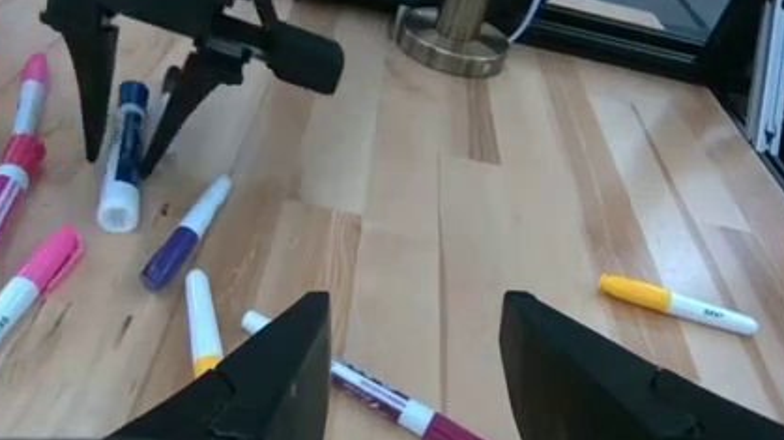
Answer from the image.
**What direction should the gripper shift laterally to get farther from the blue marker located at x=118, y=218?**
right

**Will the fingertips stop short of the blue marker located at x=118, y=218 if the gripper is pushed forward 0.4m?**
nope

**gripper right or left of the purple marker located at x=163, y=266?**
right

**After the gripper moves 0.11m in its pointing direction, are the fingertips beyond the point level with the purple marker located at x=163, y=266?**
nope

